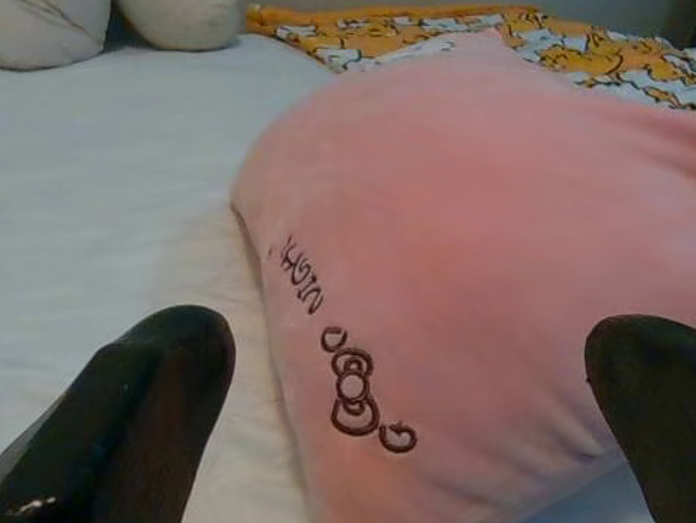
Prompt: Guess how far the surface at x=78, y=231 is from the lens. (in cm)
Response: The camera sees the surface at x=78, y=231 at a depth of 49.0 centimeters.

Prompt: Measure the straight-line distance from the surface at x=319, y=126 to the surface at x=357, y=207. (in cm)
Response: distance from the surface at x=319, y=126 to the surface at x=357, y=207 is roughly 11.7 centimeters

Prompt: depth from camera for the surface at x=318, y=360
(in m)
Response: The z-distance from the camera to the surface at x=318, y=360 is 0.251 meters.

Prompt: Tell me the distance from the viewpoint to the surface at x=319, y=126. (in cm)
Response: The surface at x=319, y=126 is at a depth of 38.6 centimeters.

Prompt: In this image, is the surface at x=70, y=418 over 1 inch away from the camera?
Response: yes

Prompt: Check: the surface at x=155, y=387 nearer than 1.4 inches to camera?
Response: no

